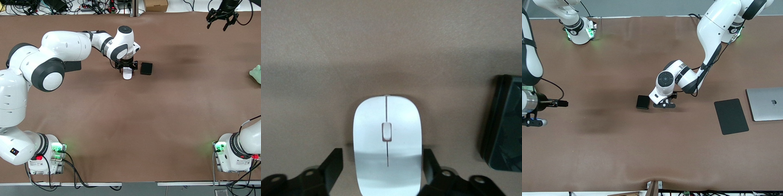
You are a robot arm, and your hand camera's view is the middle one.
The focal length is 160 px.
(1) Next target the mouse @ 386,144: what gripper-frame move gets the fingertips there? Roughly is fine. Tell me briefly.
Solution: Looks like 6 millimetres right, 30 millimetres up and 36 millimetres back.
